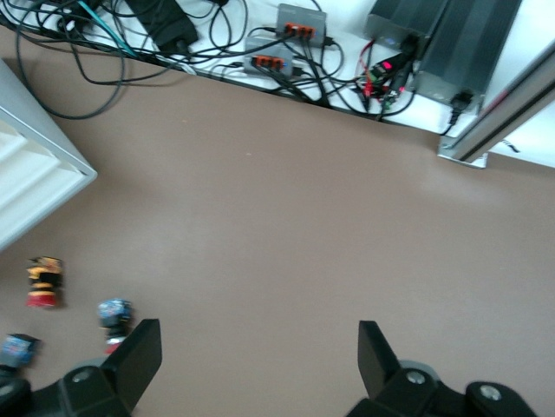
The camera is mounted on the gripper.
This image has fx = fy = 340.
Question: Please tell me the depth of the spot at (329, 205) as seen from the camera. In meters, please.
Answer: ~0.570 m.

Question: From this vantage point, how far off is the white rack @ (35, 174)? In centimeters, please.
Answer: ~51.1 cm.

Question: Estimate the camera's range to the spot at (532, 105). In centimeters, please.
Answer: ~38.6 cm.

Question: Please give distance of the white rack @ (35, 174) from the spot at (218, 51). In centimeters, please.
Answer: ~39.1 cm.

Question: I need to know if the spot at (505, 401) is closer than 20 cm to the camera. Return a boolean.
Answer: True

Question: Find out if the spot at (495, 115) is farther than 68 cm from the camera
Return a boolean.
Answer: False

